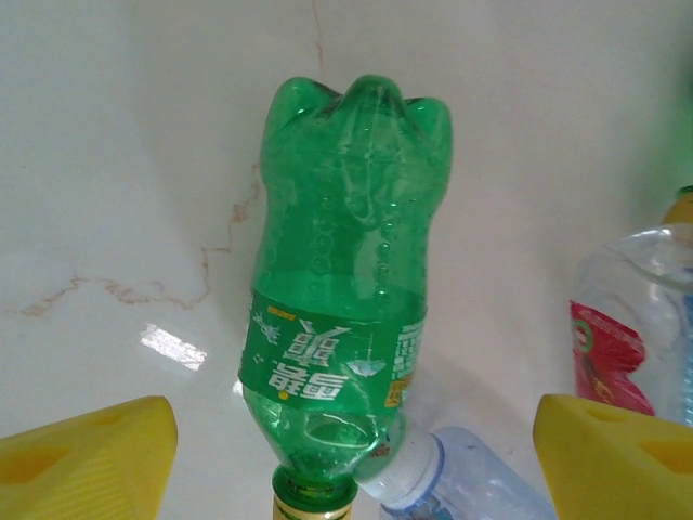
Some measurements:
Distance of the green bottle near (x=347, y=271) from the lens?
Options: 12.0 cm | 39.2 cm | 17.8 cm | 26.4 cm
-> 12.0 cm
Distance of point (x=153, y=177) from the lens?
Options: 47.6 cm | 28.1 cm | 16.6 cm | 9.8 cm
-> 16.6 cm
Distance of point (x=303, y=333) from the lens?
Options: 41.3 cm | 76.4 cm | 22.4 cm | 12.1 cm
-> 12.1 cm
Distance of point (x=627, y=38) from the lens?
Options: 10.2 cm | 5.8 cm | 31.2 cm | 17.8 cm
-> 17.8 cm
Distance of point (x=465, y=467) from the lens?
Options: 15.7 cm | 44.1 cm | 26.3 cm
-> 15.7 cm
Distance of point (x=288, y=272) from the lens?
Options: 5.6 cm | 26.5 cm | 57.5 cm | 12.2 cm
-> 12.2 cm
